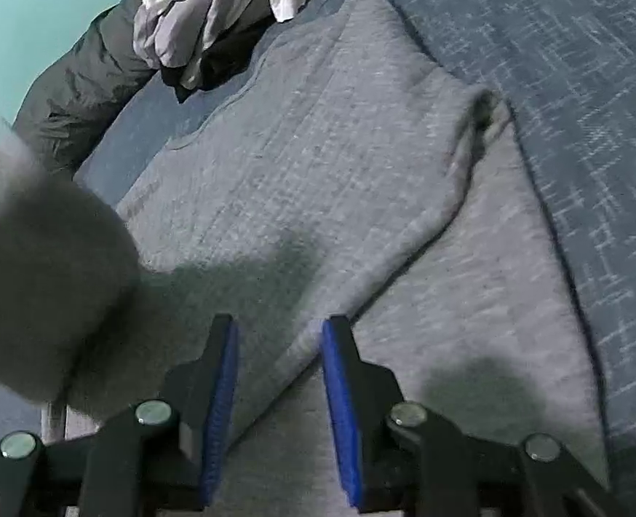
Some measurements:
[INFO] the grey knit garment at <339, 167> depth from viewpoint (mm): 247
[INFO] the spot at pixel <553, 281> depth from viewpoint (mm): 138
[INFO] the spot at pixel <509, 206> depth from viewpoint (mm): 164
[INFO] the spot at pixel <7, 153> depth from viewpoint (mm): 164
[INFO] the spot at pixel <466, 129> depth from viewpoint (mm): 186
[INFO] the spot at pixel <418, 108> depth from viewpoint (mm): 208
